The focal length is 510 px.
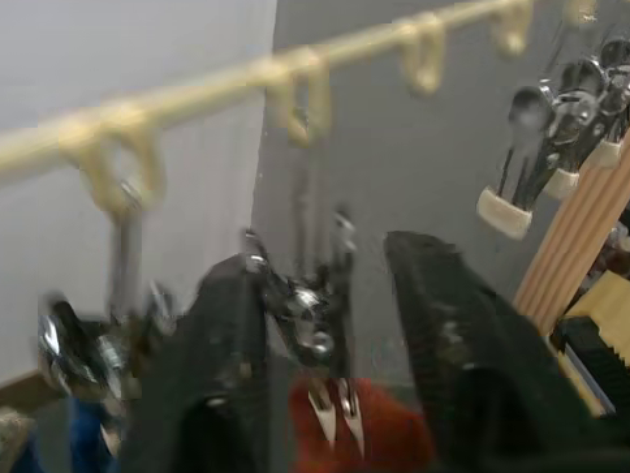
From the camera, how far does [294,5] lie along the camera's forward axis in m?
0.88

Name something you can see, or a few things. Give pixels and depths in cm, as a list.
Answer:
- metal clip [313,312]: 10.3 cm

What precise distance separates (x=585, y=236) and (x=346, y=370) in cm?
39.1

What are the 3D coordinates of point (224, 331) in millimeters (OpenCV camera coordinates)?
(-14, 15, 80)

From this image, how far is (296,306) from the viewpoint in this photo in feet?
0.33

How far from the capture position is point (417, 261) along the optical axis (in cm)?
9.2

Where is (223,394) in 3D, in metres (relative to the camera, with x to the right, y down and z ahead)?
(-0.012, 0.021, 0.069)

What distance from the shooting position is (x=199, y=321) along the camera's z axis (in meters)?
0.08

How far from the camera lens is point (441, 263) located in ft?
0.30

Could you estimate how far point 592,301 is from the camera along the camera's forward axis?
0.49 meters

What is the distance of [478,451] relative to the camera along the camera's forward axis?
0.07 metres

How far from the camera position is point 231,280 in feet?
0.31
